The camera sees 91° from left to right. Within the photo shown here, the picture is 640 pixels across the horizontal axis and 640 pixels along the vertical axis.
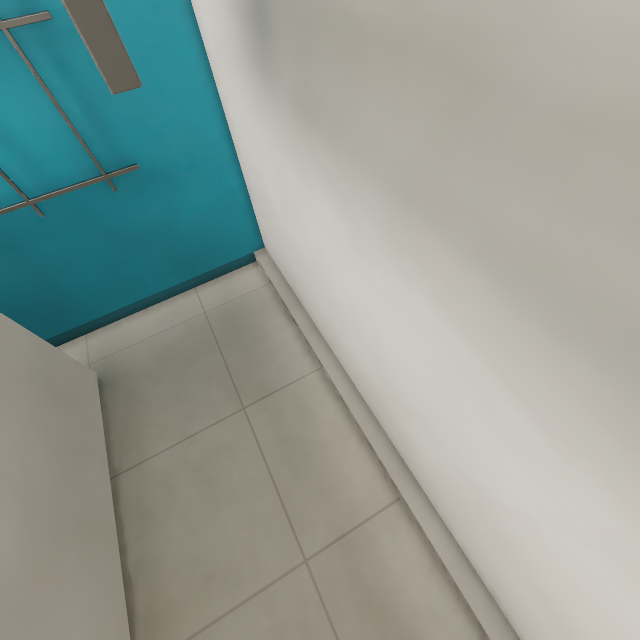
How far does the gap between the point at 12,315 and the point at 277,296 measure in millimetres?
992

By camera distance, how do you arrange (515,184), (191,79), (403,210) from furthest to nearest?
(191,79)
(403,210)
(515,184)

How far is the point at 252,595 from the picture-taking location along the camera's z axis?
2.788ft

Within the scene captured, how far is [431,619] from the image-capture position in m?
0.80

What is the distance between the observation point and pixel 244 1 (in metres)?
0.54

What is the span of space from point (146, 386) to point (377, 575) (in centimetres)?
100.7

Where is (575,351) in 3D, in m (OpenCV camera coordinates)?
(0.218, 0.027, 0.269)

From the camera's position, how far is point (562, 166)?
21.5cm

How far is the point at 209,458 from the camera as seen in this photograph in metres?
1.06

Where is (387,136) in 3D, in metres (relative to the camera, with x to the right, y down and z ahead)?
(0.078, -0.211, 0.364)

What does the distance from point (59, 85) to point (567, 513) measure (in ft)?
4.43

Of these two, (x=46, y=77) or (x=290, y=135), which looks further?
(x=46, y=77)

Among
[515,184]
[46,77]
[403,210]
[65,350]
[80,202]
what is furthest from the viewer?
[65,350]

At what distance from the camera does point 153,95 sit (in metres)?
0.92

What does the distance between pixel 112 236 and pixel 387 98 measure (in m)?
1.16

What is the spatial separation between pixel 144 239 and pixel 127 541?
101.3cm

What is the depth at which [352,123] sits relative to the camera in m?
0.41

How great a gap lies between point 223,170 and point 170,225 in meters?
0.29

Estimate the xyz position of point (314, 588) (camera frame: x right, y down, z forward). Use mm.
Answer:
(-15, 721, 847)

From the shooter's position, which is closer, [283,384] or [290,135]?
[290,135]

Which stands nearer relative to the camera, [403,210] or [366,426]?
[403,210]

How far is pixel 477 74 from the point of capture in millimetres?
239

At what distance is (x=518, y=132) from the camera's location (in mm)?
231
